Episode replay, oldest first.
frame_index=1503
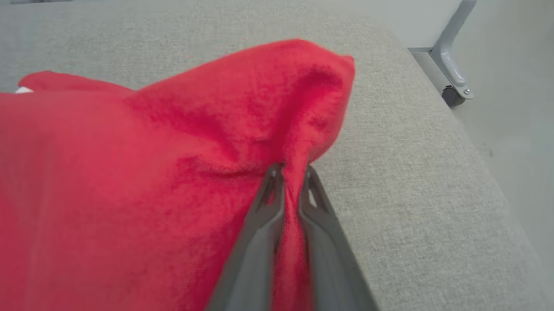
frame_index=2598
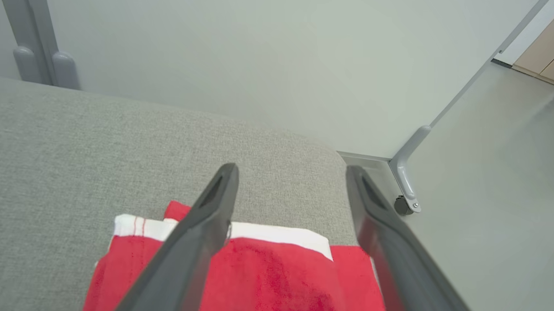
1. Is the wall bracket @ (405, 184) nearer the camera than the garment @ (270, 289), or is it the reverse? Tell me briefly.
The garment is closer.
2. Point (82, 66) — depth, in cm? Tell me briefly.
57.8 cm from the camera.
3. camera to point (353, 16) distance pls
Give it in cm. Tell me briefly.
About 55.2 cm from the camera.
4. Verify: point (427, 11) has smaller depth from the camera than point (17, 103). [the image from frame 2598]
nope
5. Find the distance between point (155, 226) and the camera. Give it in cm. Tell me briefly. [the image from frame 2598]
Depth: 17.7 cm.
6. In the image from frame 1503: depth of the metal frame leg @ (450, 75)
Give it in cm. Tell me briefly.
Estimated at 77.9 cm.
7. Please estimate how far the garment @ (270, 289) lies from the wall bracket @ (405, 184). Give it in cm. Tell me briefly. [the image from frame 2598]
Around 80.9 cm, point to point.
